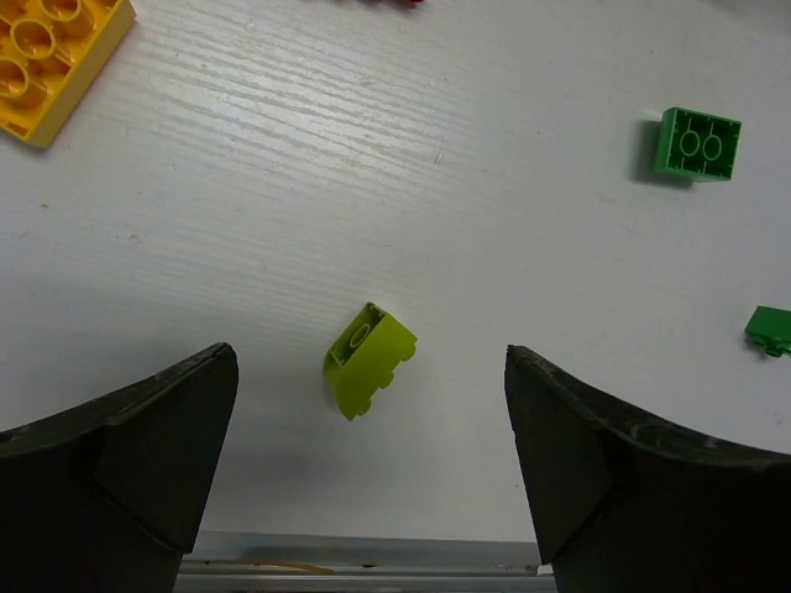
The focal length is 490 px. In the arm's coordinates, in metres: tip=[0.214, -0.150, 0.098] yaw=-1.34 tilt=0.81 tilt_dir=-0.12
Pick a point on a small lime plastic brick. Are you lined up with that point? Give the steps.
Small lime plastic brick: pixel (363, 357)
Where the gripper would land if lowered vertically: (313, 312)
Error right in the picture ~ 0.016 m
Error up in the picture ~ -0.016 m
Picture right, in the arm's axes = (cos(yaw), sin(yaw)) = (cos(-1.34), sin(-1.34)) = (0.229, -0.973)
Picture up, in the arm's axes = (-sin(yaw), cos(yaw)) = (0.973, 0.229)
Move = error right * picture right + error up * picture up = 0.016 * (0.229, -0.973) + (-0.016) * (0.973, 0.229) = (-0.012, -0.019) m
New position = tip + move = (0.214, -0.150) + (-0.012, -0.019) = (0.202, -0.169) m
Length of the move = sqrt((-0.012)**2 + (-0.019)**2) = 0.022 m
Lined up (within 0.02 m)? 0.022 >= 0.02, so no
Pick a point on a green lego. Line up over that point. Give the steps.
Green lego: pixel (698, 142)
Where the gripper would land if lowered vertically: (313, 312)
Error right in the picture ~ 0.202 m
Error up in the picture ~ 0.086 m
Picture right, in the arm's axes = (cos(yaw), sin(yaw)) = (cos(-1.34), sin(-1.34)) = (0.229, -0.973)
Picture up, in the arm's axes = (-sin(yaw), cos(yaw)) = (0.973, 0.229)
Move = error right * picture right + error up * picture up = 0.202 * (0.229, -0.973) + 0.086 * (0.973, 0.229) = (0.130, -0.177) m
New position = tip + move = (0.214, -0.150) + (0.130, -0.177) = (0.344, -0.327) m
Length of the move = sqrt(0.130**2 + (-0.177)**2) = 0.220 m
Lined up already (within 0.02 m)? 0.220 >= 0.02, so no
